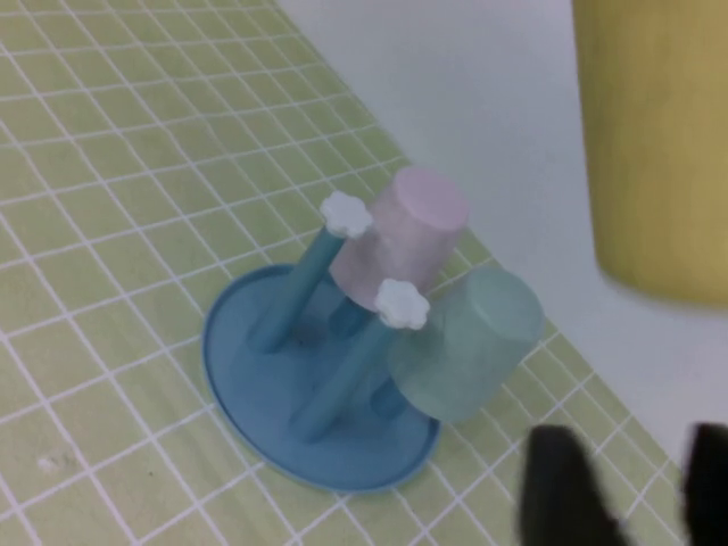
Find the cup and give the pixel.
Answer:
(654, 135)

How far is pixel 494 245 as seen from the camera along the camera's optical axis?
70.2 centimetres

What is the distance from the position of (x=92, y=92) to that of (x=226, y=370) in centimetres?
28.5

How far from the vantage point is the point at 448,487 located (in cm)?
49.7

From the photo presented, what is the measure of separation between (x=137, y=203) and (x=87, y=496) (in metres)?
0.233

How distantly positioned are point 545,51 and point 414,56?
0.147 meters

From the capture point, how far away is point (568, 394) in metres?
0.625

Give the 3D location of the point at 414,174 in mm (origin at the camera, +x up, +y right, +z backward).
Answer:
(71, 39, -451)

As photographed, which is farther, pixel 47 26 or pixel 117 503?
pixel 47 26

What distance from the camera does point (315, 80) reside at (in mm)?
756

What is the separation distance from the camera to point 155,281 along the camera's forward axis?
488mm

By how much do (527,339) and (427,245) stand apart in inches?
3.40

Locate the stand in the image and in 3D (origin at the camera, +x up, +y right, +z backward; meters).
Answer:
(245, 370), at (-0.061, -0.075, -0.469)

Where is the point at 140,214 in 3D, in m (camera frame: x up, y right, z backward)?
(0.051, -0.163, -0.522)

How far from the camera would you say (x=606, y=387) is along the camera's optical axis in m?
0.657

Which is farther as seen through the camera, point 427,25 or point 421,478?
point 427,25

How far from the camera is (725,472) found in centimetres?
10.1

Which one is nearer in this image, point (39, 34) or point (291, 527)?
point (291, 527)

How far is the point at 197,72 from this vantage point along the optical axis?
2.195 feet
